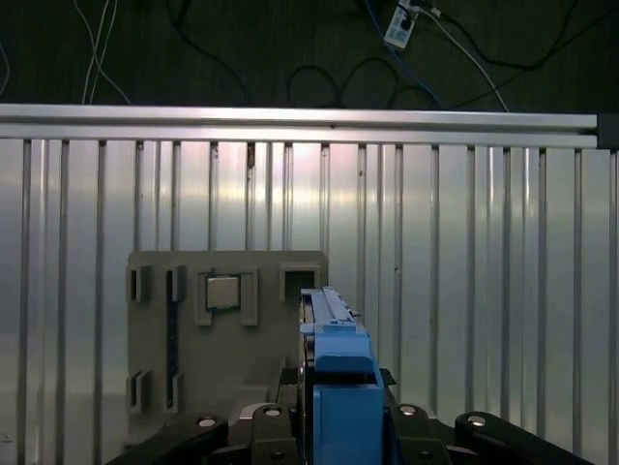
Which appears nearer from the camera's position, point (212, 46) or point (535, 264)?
point (535, 264)

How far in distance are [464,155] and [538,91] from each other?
111.6cm

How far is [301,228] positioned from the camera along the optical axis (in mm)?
411

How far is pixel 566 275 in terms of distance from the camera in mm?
415

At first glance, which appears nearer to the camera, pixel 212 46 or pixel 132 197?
pixel 132 197

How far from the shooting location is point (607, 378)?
1.354 ft

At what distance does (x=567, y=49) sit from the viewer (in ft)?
4.180

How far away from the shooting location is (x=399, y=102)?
125.7 centimetres

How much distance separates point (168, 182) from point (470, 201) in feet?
1.076

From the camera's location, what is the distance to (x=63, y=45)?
1257 mm

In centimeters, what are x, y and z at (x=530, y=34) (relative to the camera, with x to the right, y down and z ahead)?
(74.7, -68.4, 127.2)

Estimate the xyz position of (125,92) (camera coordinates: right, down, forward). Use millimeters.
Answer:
(-601, -479, 1249)

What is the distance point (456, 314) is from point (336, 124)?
243 mm

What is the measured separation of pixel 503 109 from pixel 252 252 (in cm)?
120.0

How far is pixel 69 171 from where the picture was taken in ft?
1.339

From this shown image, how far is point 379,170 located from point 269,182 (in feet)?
0.395

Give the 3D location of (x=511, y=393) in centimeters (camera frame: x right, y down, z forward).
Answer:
(22.0, 16.8, 41.1)

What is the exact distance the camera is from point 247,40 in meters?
1.249

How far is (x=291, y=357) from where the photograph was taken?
39.9cm

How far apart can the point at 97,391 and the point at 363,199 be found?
13.89 inches

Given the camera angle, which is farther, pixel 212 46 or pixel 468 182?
pixel 212 46
